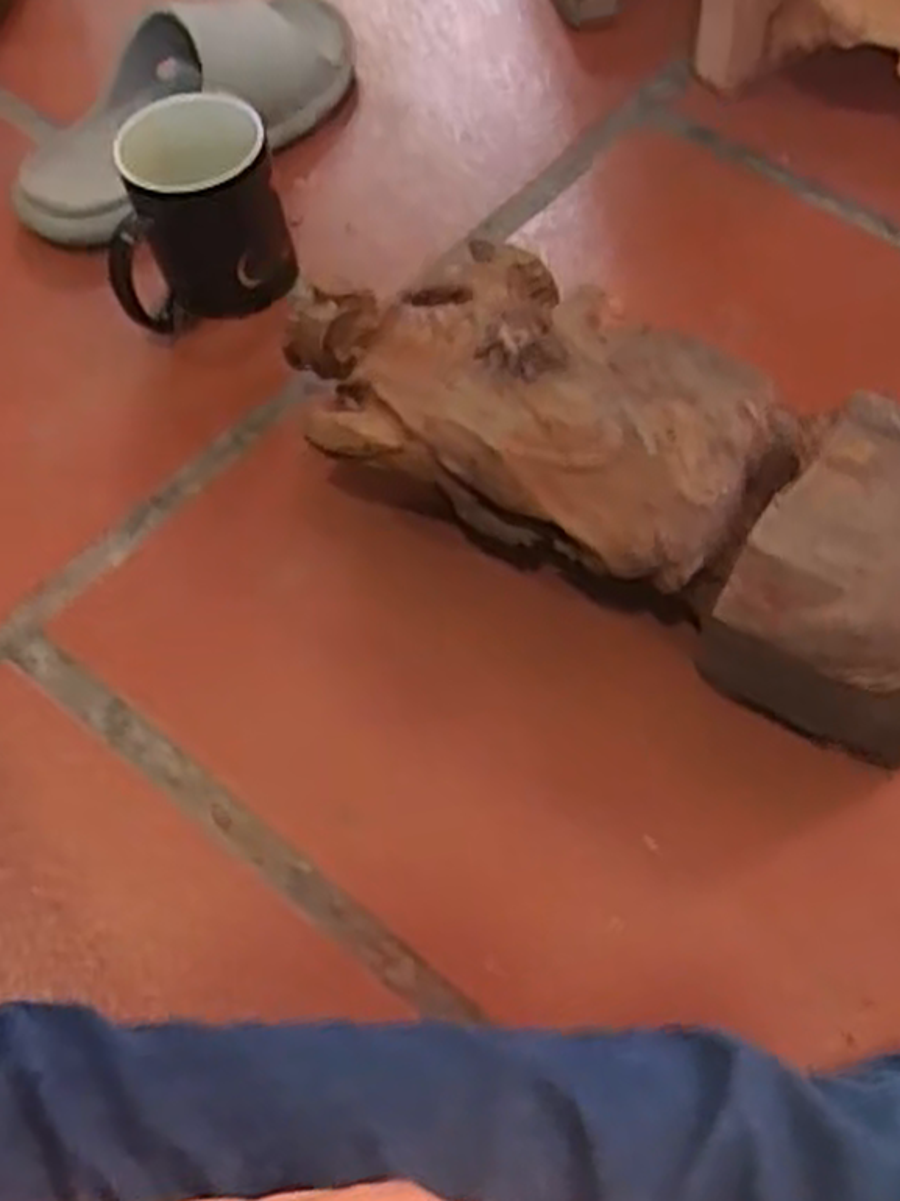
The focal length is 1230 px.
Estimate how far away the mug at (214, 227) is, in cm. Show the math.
Endpoints: (173, 94), (173, 334)
Real size ≈ 13.9 cm
Size in pixels = 334 - 94 = 240 px
Distance = focal length × real size / size in pixels = 1230 × 13.9 / 240 = 71.2 cm
